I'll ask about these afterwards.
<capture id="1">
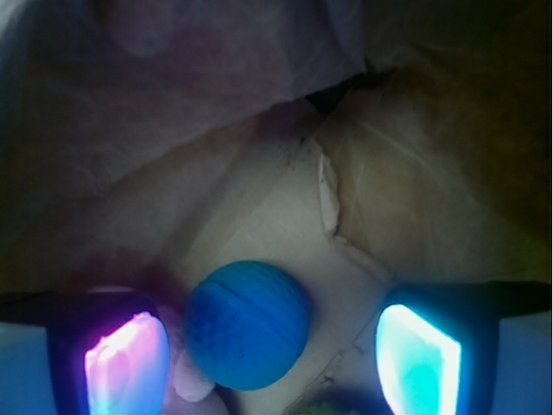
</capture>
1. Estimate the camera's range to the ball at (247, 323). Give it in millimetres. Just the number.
82
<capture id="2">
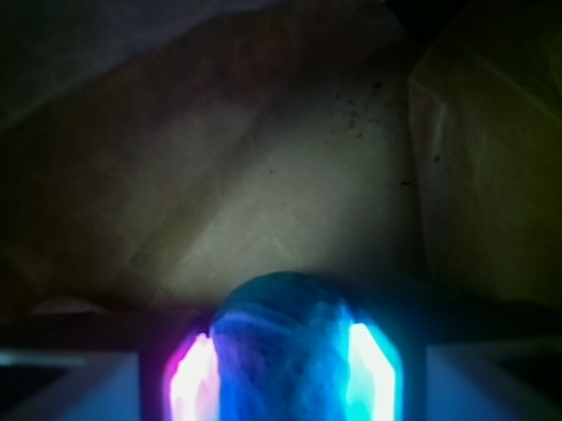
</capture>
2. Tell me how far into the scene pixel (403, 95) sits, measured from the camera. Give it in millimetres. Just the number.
79
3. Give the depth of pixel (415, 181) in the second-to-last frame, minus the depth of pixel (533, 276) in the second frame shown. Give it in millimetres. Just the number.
41
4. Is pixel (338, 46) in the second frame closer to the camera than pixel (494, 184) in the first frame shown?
yes
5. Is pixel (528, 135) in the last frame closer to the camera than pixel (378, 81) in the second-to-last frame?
yes
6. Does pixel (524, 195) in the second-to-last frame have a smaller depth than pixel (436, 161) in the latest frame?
no
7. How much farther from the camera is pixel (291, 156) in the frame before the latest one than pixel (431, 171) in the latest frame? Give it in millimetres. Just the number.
45
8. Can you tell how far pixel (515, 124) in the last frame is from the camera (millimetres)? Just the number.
74
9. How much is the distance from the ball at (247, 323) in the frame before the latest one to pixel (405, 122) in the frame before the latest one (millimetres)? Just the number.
94
